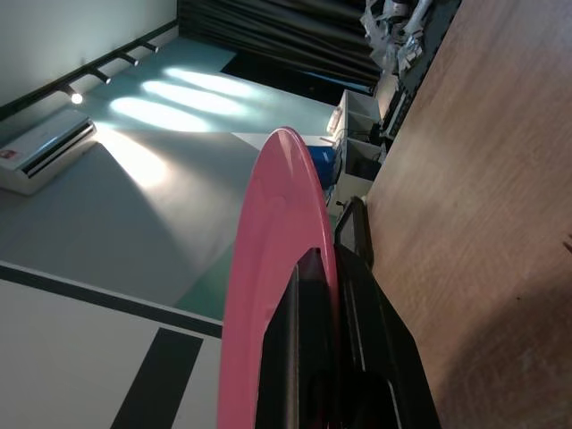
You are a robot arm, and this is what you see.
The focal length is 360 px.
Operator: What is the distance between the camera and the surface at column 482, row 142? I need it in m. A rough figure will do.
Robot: 0.31
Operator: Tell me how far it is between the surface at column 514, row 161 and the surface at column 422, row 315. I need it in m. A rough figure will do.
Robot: 0.16
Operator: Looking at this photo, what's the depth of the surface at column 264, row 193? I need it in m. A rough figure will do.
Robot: 0.21
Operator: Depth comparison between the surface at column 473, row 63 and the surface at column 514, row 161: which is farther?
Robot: surface at column 473, row 63
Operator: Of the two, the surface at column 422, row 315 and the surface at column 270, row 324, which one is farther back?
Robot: surface at column 422, row 315
